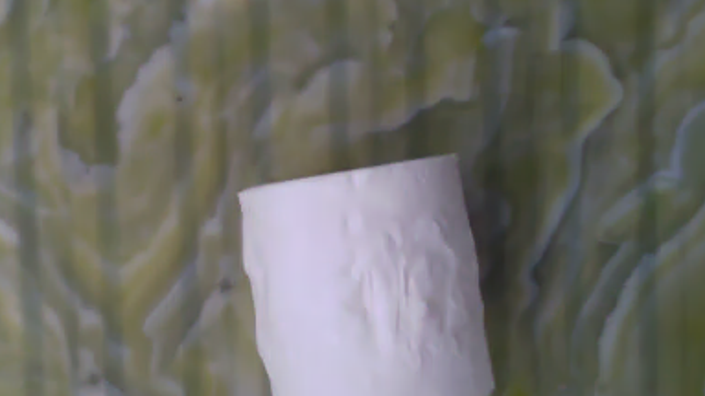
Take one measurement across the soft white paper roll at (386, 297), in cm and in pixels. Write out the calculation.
Real size ≈ 9.7 cm
Opposite edges: (257, 319), (476, 283)
Apparent size = √((476 - 257)² + (319 - 283)²) = 222 px
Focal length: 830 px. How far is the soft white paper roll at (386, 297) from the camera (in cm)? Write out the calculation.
Depth = focal length · real size / apparent size = 830 · 9.7 / 222 = 36.3 cm
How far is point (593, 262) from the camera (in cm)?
43.8
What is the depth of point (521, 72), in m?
0.431
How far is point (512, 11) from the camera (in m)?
0.429
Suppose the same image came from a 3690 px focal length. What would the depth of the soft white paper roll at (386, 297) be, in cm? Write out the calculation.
Depth = focal length · real size / apparent size = 3690 · 9.7 / 222 = 161.2 cm
